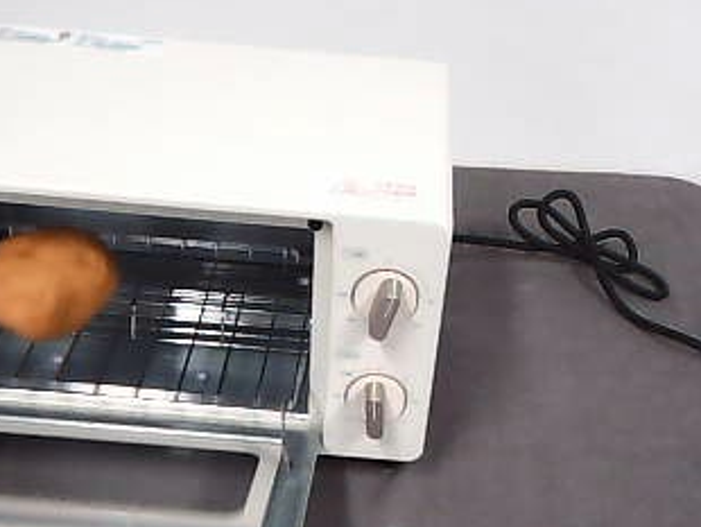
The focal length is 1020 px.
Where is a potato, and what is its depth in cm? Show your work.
Pixel: (50, 279)
Edge pixels: (1, 324), (89, 236)
Apparent size = √((89 - 1)² + (324 - 236)²) = 124 px
True size ≈ 7.4 cm
Depth = focal length · true size / apparent size = 1020 · 7.4 / 124 = 60.9 cm
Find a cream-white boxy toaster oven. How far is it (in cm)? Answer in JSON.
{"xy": [265, 200], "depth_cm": 53.9}
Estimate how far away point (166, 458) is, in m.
0.668
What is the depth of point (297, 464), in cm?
62.8
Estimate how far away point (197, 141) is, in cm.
58.1
